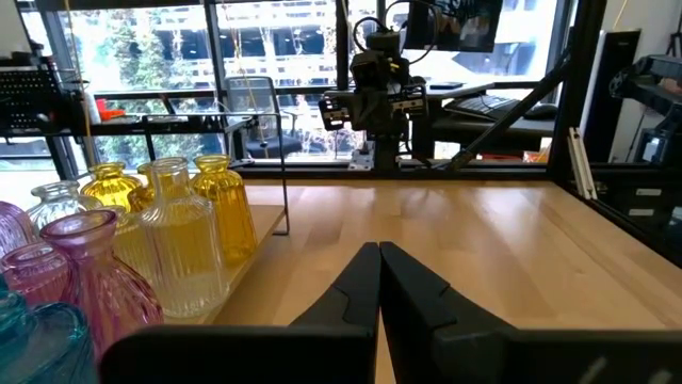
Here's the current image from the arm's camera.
From where the picture was taken, the spot at pixel <385, 171> is about 73 cm away.
Taking the spot at pixel <478, 242> as the reference, the spot at pixel <212, 134> is farther away by 165 cm.
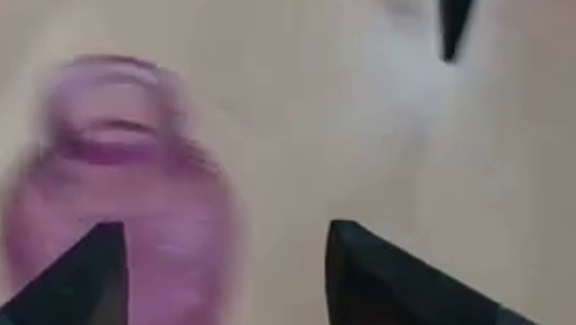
From where the picture was taken, the spot at pixel <365, 265> is about 9 cm away.
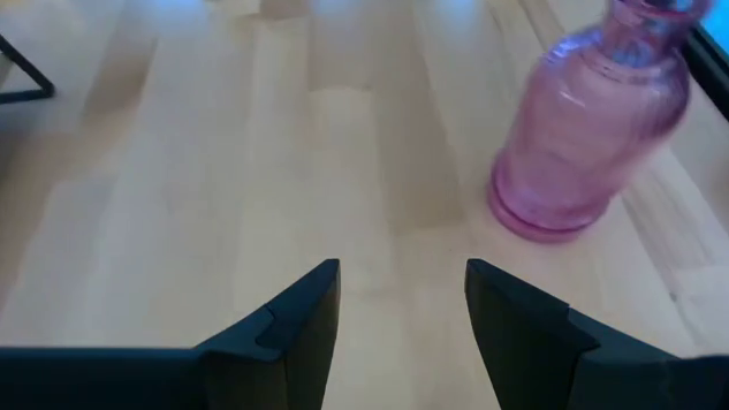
From where the picture was taken, the spot at pixel <487, 82> is about 28 cm away.
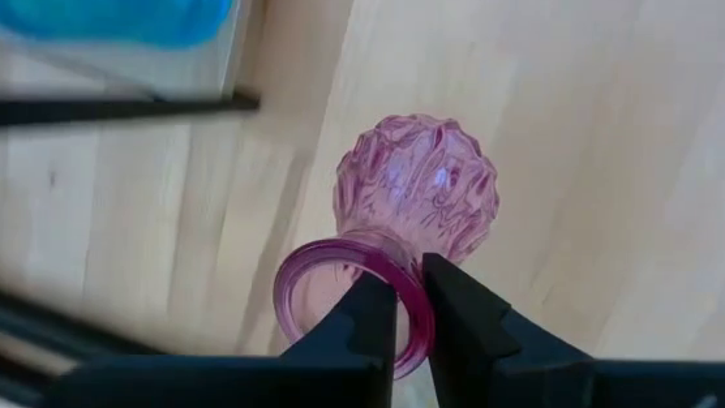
From where the picture was taken, the spot at pixel <230, 204> is about 26 cm away.
